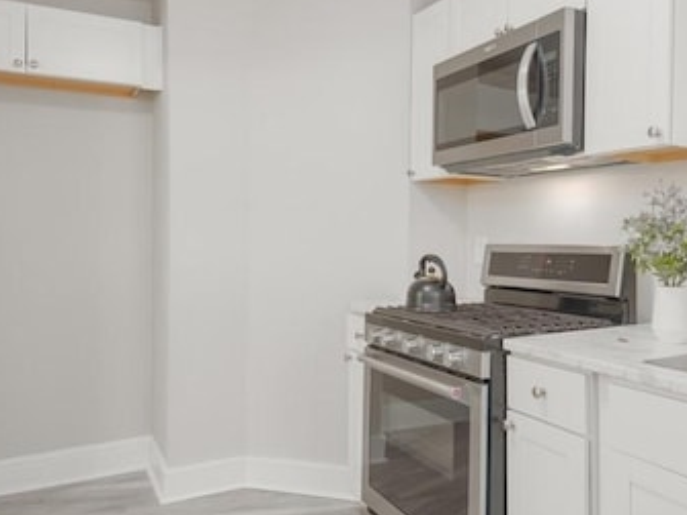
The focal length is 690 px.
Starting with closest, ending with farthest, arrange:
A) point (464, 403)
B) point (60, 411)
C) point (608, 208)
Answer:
point (464, 403), point (608, 208), point (60, 411)

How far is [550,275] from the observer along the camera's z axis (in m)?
2.55

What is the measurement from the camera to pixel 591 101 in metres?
2.07

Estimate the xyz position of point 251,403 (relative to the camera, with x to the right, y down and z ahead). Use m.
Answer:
(-0.44, 0.72, 3.60)

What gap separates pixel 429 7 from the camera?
10.1ft

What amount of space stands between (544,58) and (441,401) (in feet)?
3.77

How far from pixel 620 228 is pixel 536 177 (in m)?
0.52

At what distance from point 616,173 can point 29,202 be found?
280cm

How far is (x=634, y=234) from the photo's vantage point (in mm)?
2246

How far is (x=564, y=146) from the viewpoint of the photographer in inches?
82.9

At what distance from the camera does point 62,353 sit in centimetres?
374

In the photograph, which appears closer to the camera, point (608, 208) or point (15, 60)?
point (608, 208)

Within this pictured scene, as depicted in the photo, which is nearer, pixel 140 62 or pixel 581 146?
pixel 581 146

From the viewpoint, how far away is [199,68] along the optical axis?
3434mm

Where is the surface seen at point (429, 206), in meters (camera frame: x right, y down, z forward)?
(0.42, -0.25, 3.26)

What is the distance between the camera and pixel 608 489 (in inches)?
65.1

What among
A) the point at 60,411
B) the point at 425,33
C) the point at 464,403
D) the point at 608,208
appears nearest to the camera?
the point at 464,403

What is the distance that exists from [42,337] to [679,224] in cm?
307

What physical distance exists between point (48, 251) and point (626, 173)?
2.81m

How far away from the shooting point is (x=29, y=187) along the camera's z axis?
143 inches

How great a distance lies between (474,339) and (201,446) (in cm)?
194

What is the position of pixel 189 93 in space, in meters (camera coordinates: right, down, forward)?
(-0.73, -0.80, 3.42)

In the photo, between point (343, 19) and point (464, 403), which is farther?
point (343, 19)
